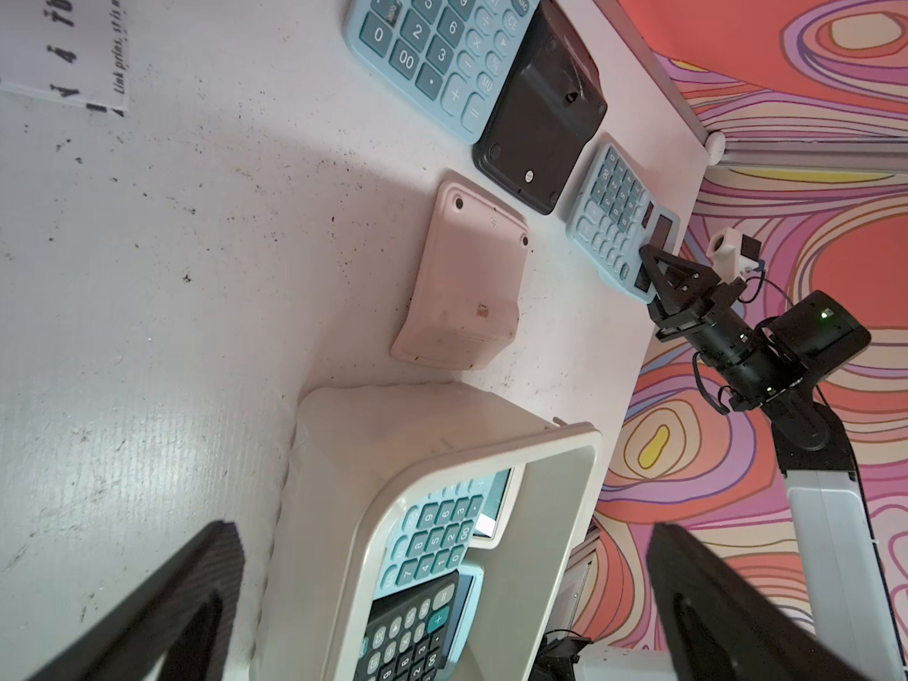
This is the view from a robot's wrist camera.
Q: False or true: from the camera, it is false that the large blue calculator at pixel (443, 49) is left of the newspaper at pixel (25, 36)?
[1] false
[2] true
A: 2
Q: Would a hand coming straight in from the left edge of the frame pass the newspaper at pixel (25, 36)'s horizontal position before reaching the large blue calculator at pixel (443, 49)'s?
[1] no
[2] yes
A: 2
